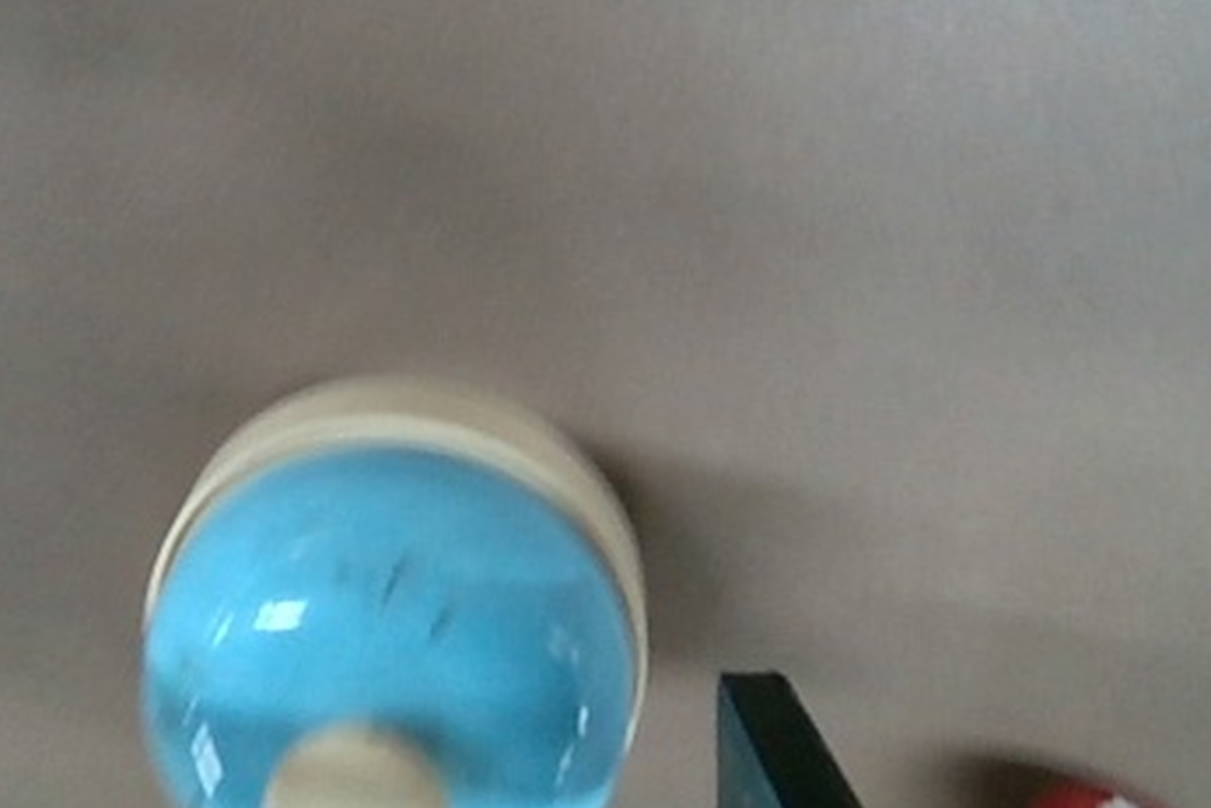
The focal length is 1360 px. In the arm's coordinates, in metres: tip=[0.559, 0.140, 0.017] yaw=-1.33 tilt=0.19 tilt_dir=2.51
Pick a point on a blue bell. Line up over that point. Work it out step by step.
Blue bell: at (397, 680)
Spot straight below the gripper: (318, 701)
Gap right in the picture: about 0.013 m
Gap up in the picture: about 0.016 m
Picture right, in the arm's axes = (cos(yaw), sin(yaw)) = (cos(-1.33), sin(-1.33)) = (0.238, -0.971)
Picture up, in the arm's axes = (-sin(yaw), cos(yaw)) = (0.971, 0.238)
Move = gap right * picture right + gap up * picture up = 0.013 * (0.238, -0.971) + 0.016 * (0.971, 0.238) = (0.019, -0.009) m
New position = tip + move = (0.559, 0.140) + (0.019, -0.009) = (0.578, 0.131) m
Length of the move = sqrt(0.019^2 + (-0.009)^2) = 0.021 m
Lined up to begin with (within 0.02 m)? 0.021 >= 0.02, so no
